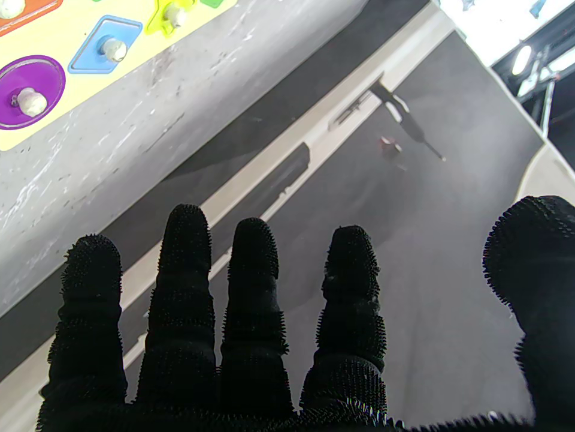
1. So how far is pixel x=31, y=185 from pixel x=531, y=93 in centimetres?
Straight line: 431.6 cm.
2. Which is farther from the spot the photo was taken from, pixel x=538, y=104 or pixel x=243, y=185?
It's pixel x=538, y=104.
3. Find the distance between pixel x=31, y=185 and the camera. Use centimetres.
I'd say 23.5 cm.
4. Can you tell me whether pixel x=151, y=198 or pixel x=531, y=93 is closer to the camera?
pixel x=151, y=198
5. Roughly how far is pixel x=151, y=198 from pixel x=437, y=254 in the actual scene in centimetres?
I get 61.0 cm.
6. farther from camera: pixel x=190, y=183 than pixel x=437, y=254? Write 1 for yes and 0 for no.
0
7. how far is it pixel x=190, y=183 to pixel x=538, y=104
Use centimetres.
Around 393.4 cm.
